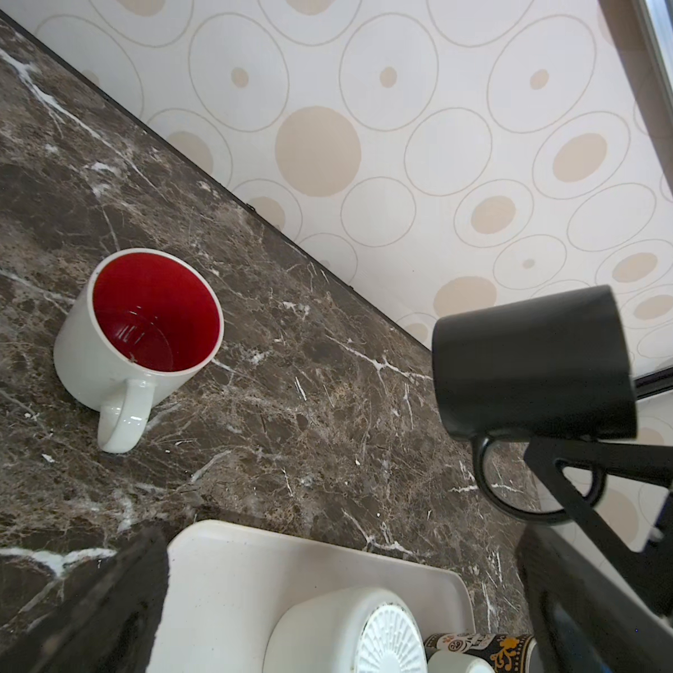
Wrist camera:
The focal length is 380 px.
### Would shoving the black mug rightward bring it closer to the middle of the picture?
No.

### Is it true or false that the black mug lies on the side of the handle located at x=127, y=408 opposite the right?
False.

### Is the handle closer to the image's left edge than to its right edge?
Yes.

